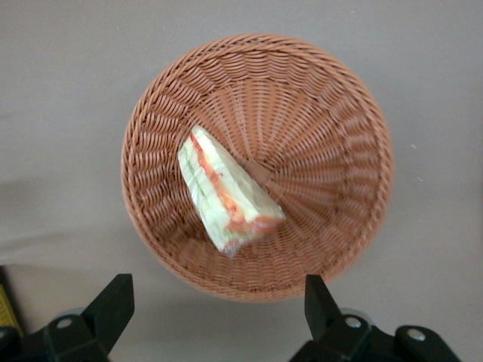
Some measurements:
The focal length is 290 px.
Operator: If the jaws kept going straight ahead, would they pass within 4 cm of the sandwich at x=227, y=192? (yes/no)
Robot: Yes.
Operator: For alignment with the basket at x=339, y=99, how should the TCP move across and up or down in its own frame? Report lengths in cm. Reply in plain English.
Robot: The in-plane displacement from the gripper axis to the basket at x=339, y=99 amounts to 11.6 cm to the right and 11.8 cm up.
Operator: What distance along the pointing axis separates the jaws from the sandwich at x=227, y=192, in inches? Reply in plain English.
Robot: Along where the gripper points, the separation between its tips and the sandwich at x=227, y=192 is 4.3 in.
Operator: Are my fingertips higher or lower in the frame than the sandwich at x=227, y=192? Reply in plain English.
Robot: The fingertips are lower in the frame.
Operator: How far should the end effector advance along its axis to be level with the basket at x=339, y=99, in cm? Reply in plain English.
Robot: Only counting the approach direction, the basket at x=339, y=99 is forward of the fingertip plane by 16.9 cm.
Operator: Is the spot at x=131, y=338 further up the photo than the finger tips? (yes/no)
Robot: No.
